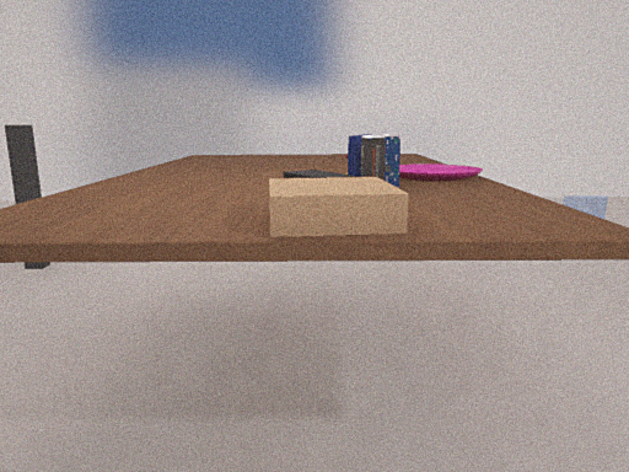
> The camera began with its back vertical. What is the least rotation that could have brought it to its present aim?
roughly 13 deg
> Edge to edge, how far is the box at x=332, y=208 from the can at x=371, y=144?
roughly 17.7 centimeters
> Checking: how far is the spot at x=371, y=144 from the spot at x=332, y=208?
roughly 42.8 centimeters
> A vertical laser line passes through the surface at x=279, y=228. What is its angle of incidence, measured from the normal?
roughly 90 deg
